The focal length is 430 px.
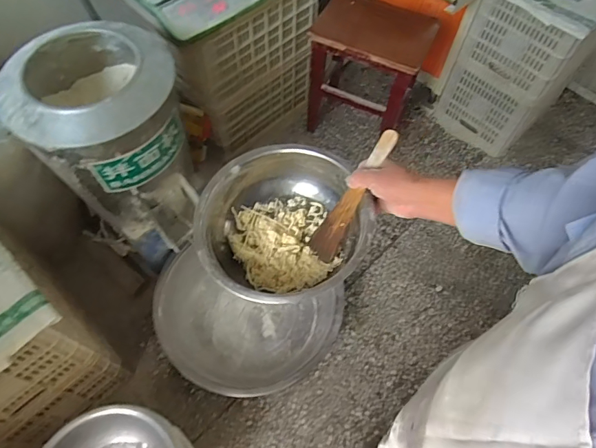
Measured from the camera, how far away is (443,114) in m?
1.875

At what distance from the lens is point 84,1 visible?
1149mm

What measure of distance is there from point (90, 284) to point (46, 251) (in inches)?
6.53

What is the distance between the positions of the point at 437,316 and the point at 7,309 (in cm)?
120.5

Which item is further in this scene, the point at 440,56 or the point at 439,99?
the point at 439,99

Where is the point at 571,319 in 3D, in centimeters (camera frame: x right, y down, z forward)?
(16.7, 5.8, 26.2)

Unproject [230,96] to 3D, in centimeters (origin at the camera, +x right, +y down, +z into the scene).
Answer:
(-23.4, -43.8, 148.5)

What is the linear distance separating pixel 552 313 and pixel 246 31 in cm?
123.9

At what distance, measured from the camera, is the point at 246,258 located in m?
0.629

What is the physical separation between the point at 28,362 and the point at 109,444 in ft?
0.848

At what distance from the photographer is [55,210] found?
1325 millimetres

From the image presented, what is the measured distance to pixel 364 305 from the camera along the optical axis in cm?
144.3

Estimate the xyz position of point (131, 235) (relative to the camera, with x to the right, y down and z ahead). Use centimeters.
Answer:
(-46.3, 3.2, 119.4)

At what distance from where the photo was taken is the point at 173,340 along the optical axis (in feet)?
3.936

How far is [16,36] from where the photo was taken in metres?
1.213

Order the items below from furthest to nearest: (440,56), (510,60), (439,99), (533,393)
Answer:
1. (439,99)
2. (440,56)
3. (510,60)
4. (533,393)

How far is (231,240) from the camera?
2.098 feet

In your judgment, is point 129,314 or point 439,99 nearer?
point 129,314

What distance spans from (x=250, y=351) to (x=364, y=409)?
38.8 centimetres

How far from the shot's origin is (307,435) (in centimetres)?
123.9

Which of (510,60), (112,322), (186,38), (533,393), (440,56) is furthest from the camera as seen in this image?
(440,56)

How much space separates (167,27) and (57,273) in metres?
0.834
